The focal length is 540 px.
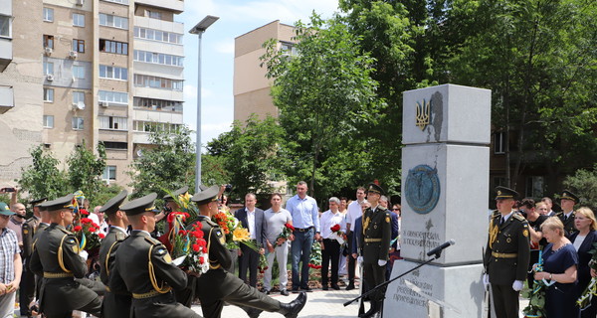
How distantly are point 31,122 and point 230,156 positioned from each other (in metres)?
14.3

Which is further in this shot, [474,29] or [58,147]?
[58,147]

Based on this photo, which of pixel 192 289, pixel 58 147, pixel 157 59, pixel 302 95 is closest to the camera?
pixel 192 289

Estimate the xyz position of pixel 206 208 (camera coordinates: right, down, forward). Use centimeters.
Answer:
(-120, 64, 704)

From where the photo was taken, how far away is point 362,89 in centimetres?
1636

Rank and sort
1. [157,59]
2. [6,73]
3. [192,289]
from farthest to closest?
1. [157,59]
2. [6,73]
3. [192,289]

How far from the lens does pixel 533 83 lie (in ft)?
83.2

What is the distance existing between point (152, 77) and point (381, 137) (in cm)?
3499

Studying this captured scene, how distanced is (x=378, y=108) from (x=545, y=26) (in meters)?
8.11

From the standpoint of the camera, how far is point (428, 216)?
8.02 meters

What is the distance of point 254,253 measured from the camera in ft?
36.8

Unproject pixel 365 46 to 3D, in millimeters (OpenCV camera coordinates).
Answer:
(2970, -4994, 23891)

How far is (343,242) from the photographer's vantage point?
41.5ft

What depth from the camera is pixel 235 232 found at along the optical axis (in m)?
7.45

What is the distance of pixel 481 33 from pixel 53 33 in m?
34.6

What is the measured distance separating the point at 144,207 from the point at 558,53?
22311 millimetres

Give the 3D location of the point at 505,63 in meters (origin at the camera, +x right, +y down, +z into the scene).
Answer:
(8.90, -4.12, 23.17)

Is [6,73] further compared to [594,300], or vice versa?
[6,73]

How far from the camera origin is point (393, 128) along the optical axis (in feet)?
79.4

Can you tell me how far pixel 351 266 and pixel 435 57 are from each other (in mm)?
15919

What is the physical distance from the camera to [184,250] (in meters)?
6.20

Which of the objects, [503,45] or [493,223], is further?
[503,45]

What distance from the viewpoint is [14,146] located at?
34.8 metres
